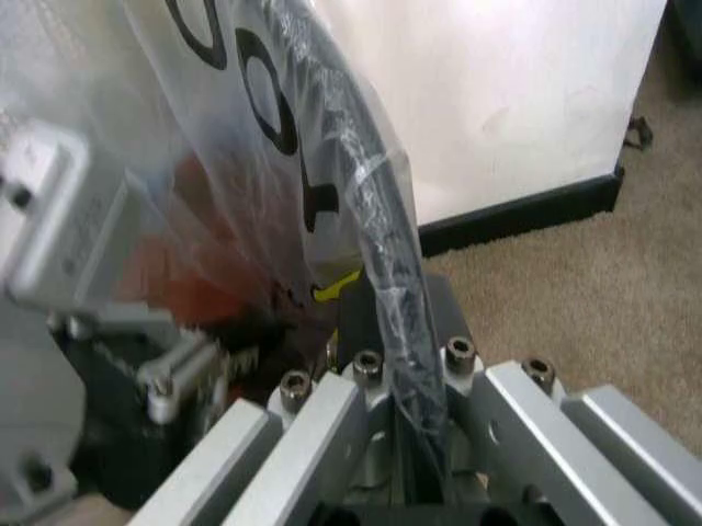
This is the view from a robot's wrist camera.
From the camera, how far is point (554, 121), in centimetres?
about 43.5 centimetres
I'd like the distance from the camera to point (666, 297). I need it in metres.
about 0.435 metres
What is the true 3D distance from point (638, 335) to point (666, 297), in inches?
about 2.4 inches
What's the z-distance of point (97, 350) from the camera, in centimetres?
about 11.9 centimetres
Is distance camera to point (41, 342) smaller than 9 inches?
yes
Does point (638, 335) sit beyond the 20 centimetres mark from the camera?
yes
